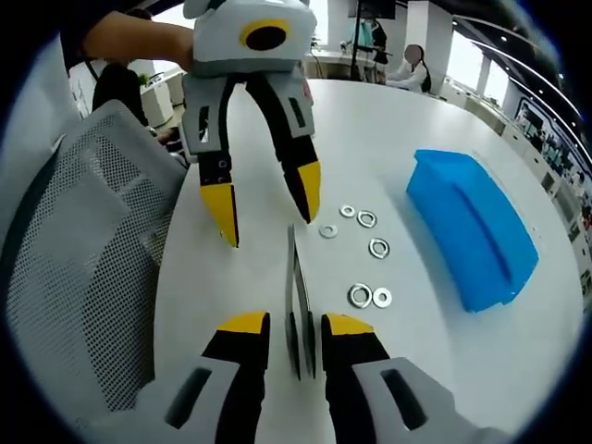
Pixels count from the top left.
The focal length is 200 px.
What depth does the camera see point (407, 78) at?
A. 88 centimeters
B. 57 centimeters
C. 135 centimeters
C
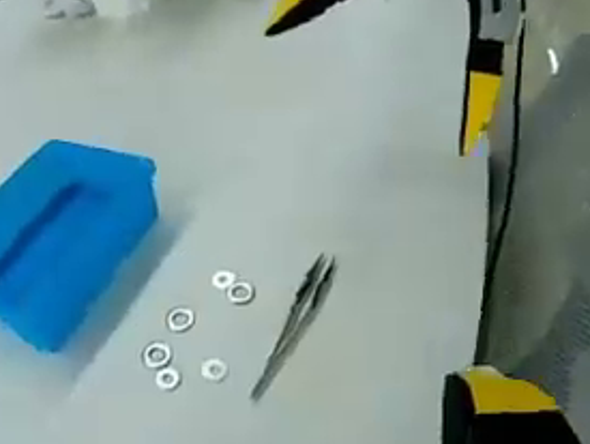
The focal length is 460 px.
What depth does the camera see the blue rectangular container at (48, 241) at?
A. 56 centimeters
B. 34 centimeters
B
